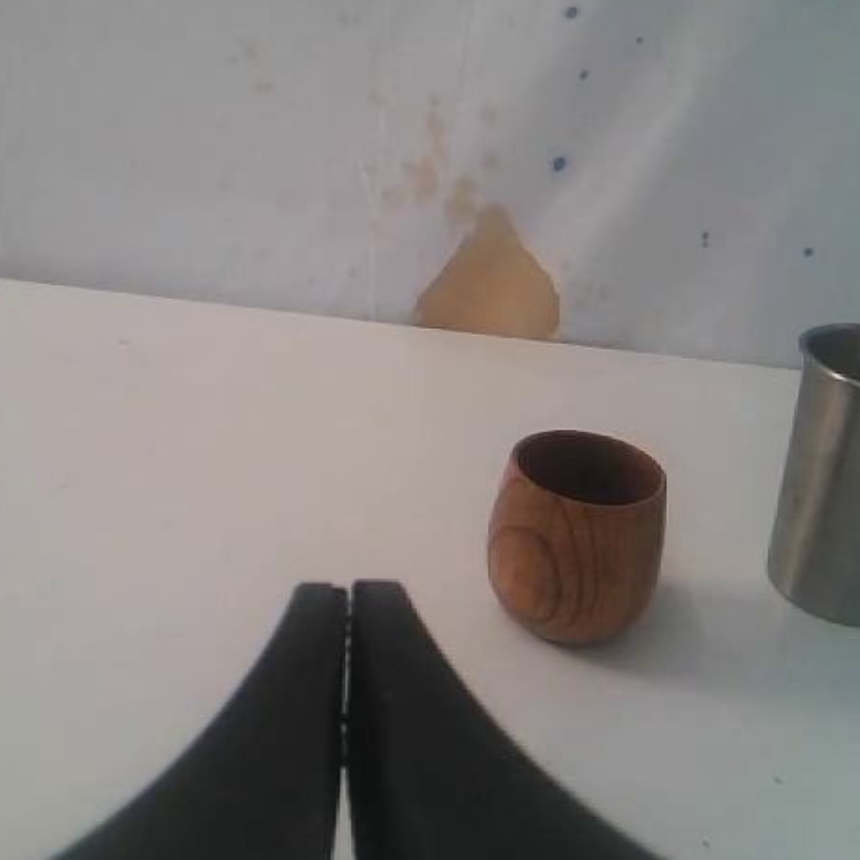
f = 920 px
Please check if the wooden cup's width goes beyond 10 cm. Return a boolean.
False
